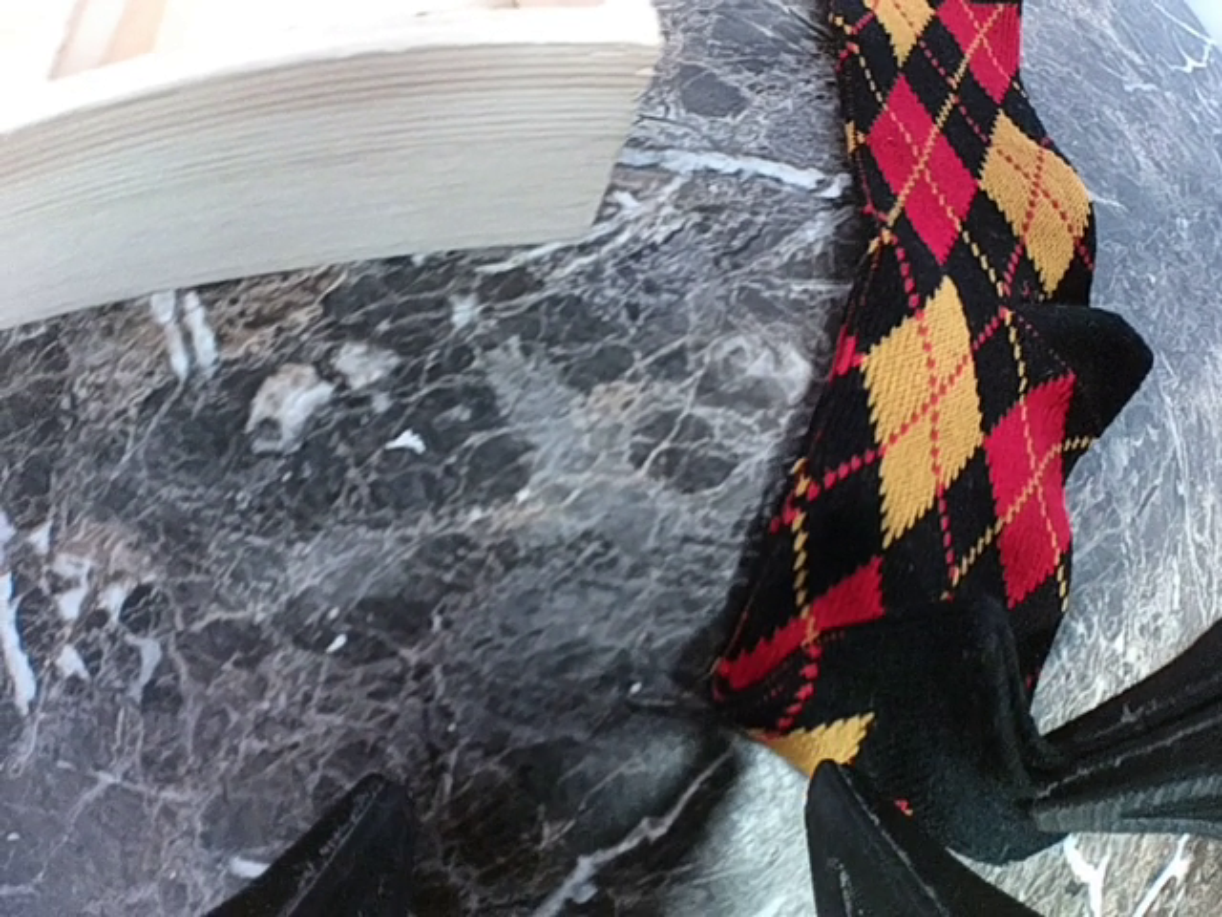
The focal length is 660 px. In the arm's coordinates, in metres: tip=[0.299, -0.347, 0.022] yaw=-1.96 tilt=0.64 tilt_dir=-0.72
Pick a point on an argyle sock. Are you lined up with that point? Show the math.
Argyle sock: at (978, 377)
Going straight down, the gripper lands at: (594, 787)
Error right in the picture ≈ 0.084 m
Error up in the picture ≈ 0.074 m
Picture right, in the arm's axes = (cos(yaw), sin(yaw)) = (cos(-1.96), sin(-1.96)) = (-0.379, -0.925)
Picture up, in the arm's axes = (-sin(yaw), cos(yaw)) = (0.925, -0.379)
Move = error right · picture right + error up · picture up = 0.084 · (-0.379, -0.925) + 0.074 · (0.925, -0.379) = (0.037, -0.106) m
New position = tip + move = (0.299, -0.347) + (0.037, -0.106) = (0.336, -0.453) m
Length of the move = √(0.037² + (-0.106)²) = 0.112 m
Lined up (within 0.02 m)? 0.112 ≥ 0.02, so no
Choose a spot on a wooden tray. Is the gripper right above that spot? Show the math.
Wooden tray: at (193, 142)
Going straight down, the gripper lands at: (594, 787)
Error right in the picture ≈ -0.060 m
Error up in the picture ≈ 0.088 m
Picture right, in the arm's axes = (cos(yaw), sin(yaw)) = (cos(-1.96), sin(-1.96)) = (-0.379, -0.925)
Picture up, in the arm's axes = (-sin(yaw), cos(yaw)) = (0.925, -0.379)
Move = error right · picture right + error up · picture up = -0.060 · (-0.379, -0.925) + 0.088 · (0.925, -0.379) = (0.104, 0.022) m
New position = tip + move = (0.299, -0.347) + (0.104, 0.022) = (0.403, -0.325) m
Length of the move = √(0.104² + 0.022²) = 0.106 m
Lined up (within 0.02 m)? 0.106 ≥ 0.02, so no
